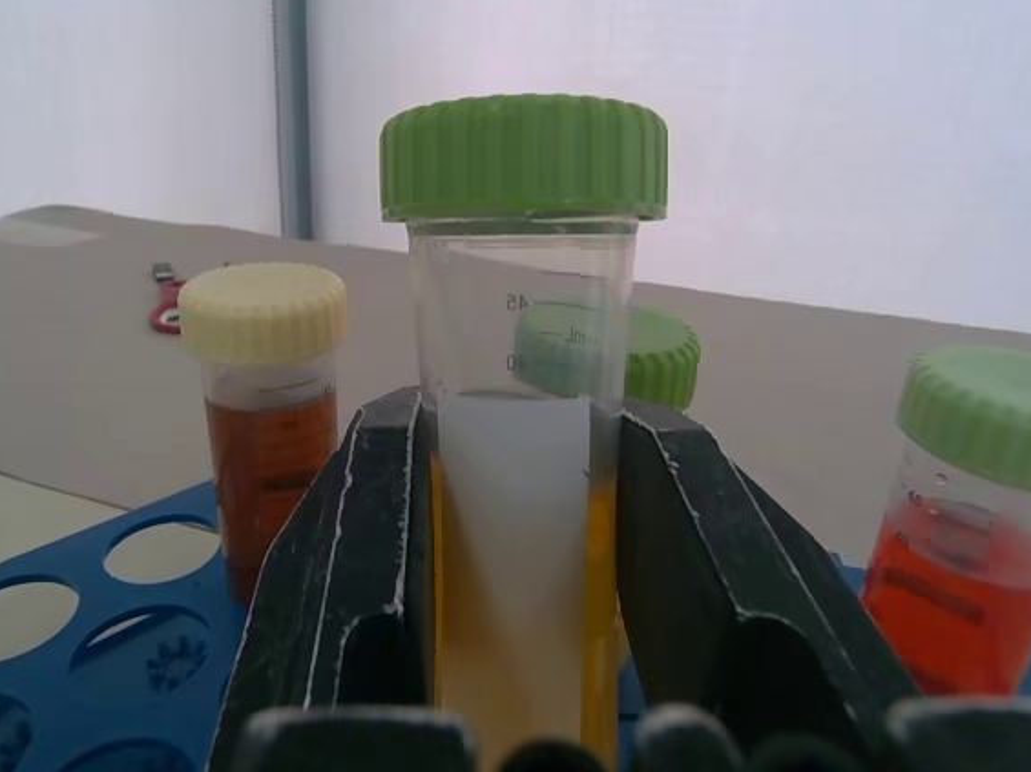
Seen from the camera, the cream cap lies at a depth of 13.9 cm.
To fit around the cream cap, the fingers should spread 3.2 cm.
